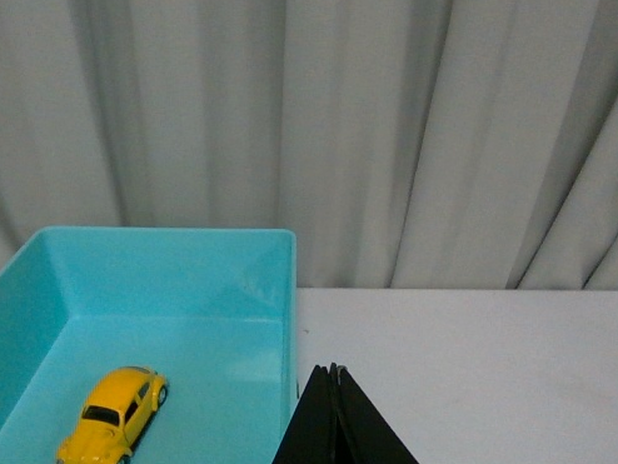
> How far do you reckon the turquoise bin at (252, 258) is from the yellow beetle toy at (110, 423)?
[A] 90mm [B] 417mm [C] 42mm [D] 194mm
[D]
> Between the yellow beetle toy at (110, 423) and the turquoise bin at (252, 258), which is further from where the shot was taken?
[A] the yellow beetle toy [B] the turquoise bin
[B]
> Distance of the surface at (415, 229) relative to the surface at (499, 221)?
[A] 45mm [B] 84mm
[B]
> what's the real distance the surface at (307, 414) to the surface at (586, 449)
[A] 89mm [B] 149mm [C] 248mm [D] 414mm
[D]
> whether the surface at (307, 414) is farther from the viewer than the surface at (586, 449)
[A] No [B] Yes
[A]
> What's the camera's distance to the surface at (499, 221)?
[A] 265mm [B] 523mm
[B]
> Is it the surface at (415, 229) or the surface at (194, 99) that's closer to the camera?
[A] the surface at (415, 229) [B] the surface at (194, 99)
[B]
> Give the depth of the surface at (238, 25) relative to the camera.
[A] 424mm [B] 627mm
[A]
